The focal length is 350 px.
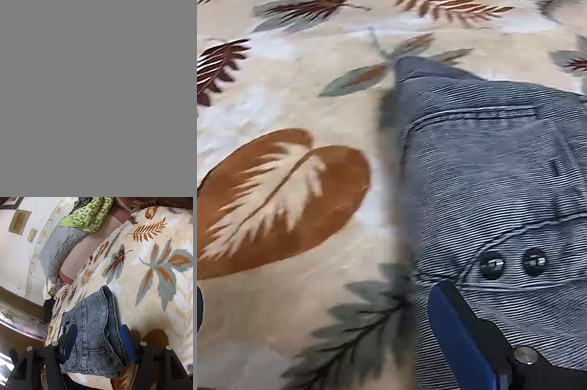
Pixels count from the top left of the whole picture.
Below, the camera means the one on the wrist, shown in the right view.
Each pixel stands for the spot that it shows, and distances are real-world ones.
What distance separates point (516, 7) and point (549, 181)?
14.50 inches

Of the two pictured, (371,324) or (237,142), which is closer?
(371,324)

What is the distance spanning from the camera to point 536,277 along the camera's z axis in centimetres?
16.5

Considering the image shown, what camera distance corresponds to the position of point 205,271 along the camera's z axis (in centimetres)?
19.5

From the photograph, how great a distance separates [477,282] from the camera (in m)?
0.167

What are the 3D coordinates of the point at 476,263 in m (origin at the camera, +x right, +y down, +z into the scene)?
(0.044, 0.034, 0.169)

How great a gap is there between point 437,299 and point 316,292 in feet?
0.348

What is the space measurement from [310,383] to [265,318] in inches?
1.87

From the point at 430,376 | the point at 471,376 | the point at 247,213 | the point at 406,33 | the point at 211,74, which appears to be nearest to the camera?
the point at 471,376

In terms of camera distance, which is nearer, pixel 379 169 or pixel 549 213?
pixel 549 213

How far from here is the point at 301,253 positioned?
0.210 meters

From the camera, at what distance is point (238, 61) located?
327 mm

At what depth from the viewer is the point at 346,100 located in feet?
0.976

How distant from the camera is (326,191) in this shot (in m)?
0.239

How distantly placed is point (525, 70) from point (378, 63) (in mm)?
162

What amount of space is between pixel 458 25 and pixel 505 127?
0.763ft

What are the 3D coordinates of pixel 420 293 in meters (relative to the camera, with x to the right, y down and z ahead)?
(0.017, 0.052, 0.180)

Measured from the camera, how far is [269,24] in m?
0.376

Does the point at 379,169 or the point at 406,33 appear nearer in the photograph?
the point at 379,169

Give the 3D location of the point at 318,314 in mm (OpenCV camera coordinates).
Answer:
(-41, 71, 190)

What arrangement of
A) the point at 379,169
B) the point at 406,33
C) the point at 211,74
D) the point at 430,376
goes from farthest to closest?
1. the point at 406,33
2. the point at 211,74
3. the point at 379,169
4. the point at 430,376

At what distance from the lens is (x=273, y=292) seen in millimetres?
194
